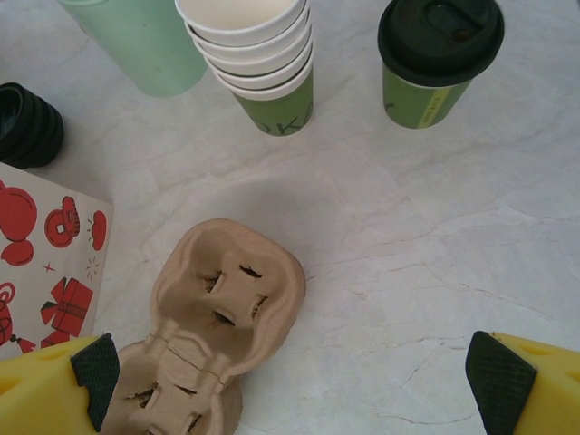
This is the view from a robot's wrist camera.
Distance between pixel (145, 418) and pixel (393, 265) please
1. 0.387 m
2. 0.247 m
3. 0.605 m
2
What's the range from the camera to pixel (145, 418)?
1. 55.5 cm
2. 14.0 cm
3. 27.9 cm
3
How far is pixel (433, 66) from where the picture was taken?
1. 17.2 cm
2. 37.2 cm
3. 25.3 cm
3
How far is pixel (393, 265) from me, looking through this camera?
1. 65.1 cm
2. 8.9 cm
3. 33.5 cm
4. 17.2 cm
3
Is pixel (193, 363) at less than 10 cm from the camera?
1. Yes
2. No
2
